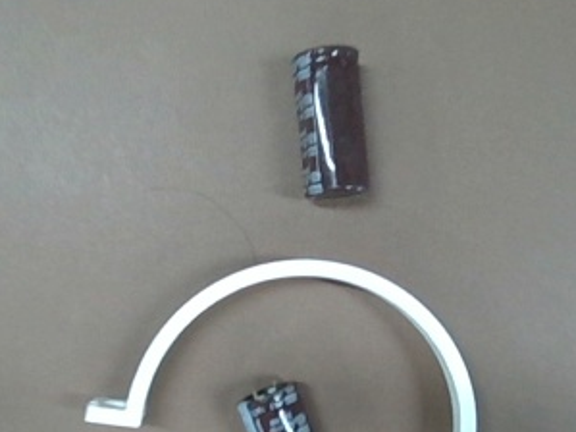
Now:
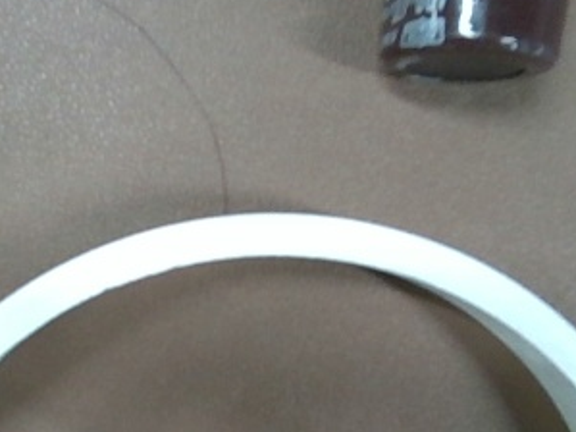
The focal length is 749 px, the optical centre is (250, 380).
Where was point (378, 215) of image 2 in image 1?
[318, 255]
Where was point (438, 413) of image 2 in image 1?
[360, 335]
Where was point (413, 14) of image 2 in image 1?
[310, 183]
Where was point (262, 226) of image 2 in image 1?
[270, 268]
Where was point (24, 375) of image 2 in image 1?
[182, 346]
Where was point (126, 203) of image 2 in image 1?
[214, 268]
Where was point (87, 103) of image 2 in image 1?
[194, 231]
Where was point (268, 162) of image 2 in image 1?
[269, 242]
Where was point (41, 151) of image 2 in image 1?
[178, 253]
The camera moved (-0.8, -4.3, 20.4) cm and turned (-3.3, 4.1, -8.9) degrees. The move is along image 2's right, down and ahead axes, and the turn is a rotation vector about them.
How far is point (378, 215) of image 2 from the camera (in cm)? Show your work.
Same point in image 1: (318, 255)
Lens distortion: small
Without the rotation = (318, 255) rotated by (3.3, -4.1, 8.9) degrees = (287, 219)
Shift in x = 287 − 378 = -91 px
Pixels from centre = 287 − 250 = 37 px
Depth = (focal length × move right − pixels from centre × move ahead) ÷ shift = (749 × (-0.8) − 37 × 20.4) ÷ (-91) = (-599.2 − 754.8) ÷ (-91) = -1354 ÷ (-91) = 14.9 cm
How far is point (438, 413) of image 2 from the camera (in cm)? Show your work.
Same point in image 1: (360, 335)
Lens distortion: small
Without the rotation = (360, 335) rotated by (3.3, -4.1, 8.9) degrees = (315, 306)
Shift in x = 315 − 438 = -123 px
Pixels from centre = 315 − 250 = 65 px
Depth = (focal length × move right − pixels from centre × move ahead) ÷ shift = (749 × (-0.8) − 65 × 20.4) ÷ (-123) = (-599.2 − 1326) ÷ (-123) = -1925.2 ÷ (-123) = 15.7 cm
